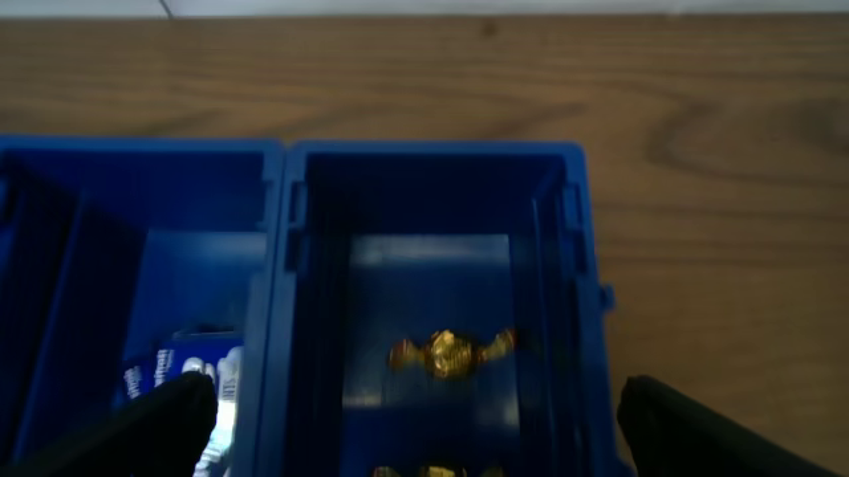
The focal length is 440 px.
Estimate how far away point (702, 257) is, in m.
0.224
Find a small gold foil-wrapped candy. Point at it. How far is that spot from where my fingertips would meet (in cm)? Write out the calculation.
Where the fingertips would meet: at (423, 376), depth: about 9.9 cm
Small gold foil-wrapped candy: at (449, 355), depth: about 19.5 cm
Forward = object depth - fingertip depth = 19.5 - 9.9 = 9.6 cm
Right of the fingertips: about 1.2 cm
Down from the fingertips: about 2.0 cm
Total distance = sqrt(forward^2 + right^2 + down^2) = sqrt(9.6^2 + 1.2^2 + 2.0^2) = 9.9 cm
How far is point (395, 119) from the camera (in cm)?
24.2
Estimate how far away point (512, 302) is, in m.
0.207
